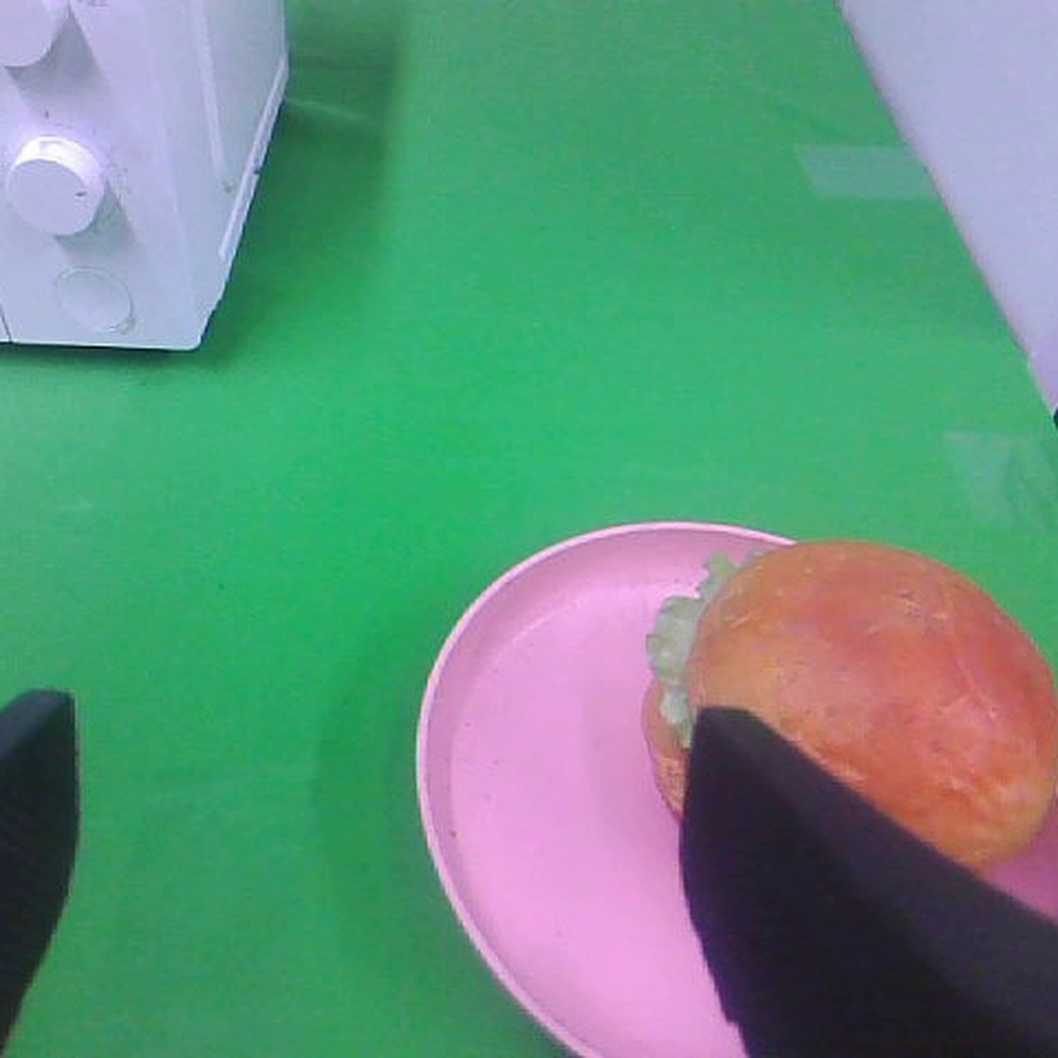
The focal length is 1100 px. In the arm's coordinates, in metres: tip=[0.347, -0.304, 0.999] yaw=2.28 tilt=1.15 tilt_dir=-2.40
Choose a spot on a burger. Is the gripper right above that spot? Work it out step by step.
Burger: at (854, 697)
Going straight down, the gripper lands: below the picture
Gap right in the picture ≈ 0.117 m
Gap up in the picture ≈ 0.104 m
Picture right, in the arm's axes = (cos(yaw), sin(yaw)) = (cos(2.28), sin(2.28)) = (-0.651, 0.759)
Picture up, in the arm's axes = (-sin(yaw), cos(yaw)) = (-0.759, -0.651)
Move = gap right × picture right + gap up × picture up = 0.117 × (-0.651, 0.759) + 0.104 × (-0.759, -0.651) = (-0.155, 0.021) m
Target = tip + move = (0.347, -0.304) + (-0.155, 0.021) = (0.192, -0.283) m
Length of the move = √((-0.155)² + 0.021²) = 0.156 m
Lined up (within 0.02 m)? 0.156 ≥ 0.02, so no
